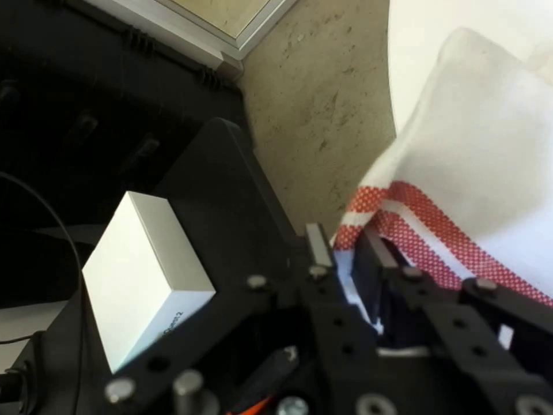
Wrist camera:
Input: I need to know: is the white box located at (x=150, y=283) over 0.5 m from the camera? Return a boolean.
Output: False
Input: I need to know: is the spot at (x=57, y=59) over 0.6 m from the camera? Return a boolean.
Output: True
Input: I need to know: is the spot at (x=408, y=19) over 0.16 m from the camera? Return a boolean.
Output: True
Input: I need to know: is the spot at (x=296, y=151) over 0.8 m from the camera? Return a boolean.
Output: True
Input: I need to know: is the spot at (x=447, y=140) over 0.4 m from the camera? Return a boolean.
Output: False
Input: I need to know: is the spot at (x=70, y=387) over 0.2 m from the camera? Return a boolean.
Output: True
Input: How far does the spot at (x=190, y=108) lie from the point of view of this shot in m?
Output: 1.415
